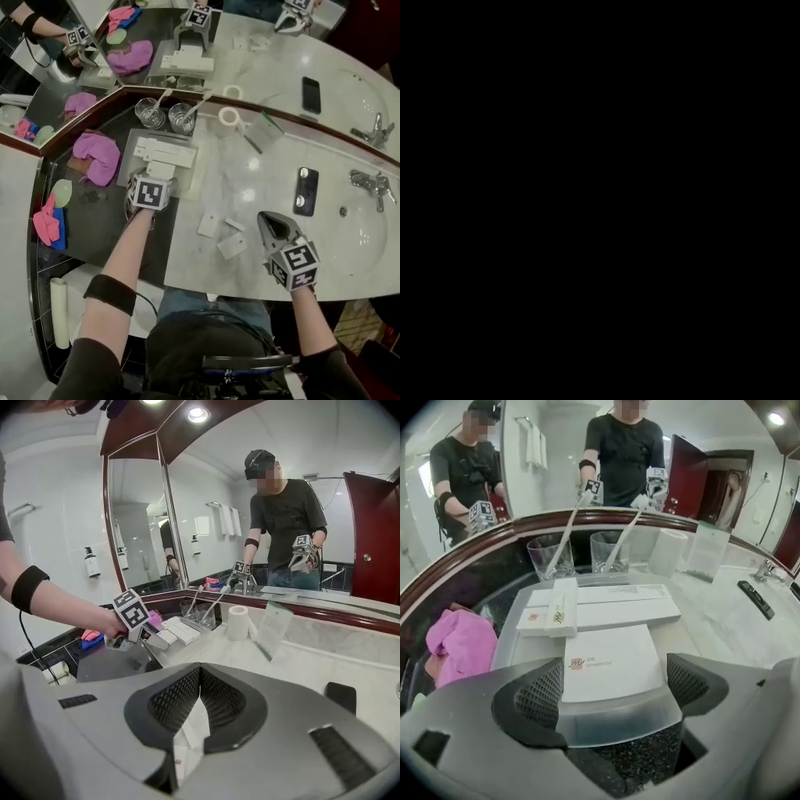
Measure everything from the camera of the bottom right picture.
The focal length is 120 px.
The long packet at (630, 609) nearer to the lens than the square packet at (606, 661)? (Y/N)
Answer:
N
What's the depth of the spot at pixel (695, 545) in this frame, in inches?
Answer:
9.0 in
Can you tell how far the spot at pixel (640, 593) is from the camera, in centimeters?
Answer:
14.6 cm
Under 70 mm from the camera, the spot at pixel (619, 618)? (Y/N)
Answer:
N
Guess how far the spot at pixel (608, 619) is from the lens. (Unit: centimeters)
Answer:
12.1 cm
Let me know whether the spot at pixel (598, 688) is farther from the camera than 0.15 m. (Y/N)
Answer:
N
